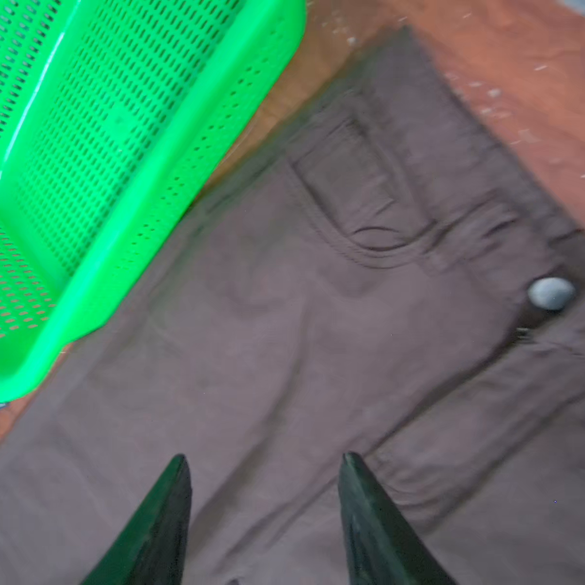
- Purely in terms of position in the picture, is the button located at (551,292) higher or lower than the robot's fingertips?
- Higher
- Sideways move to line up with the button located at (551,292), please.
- Right 0.161 meters
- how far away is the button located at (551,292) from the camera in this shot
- Roughly 0.182 meters
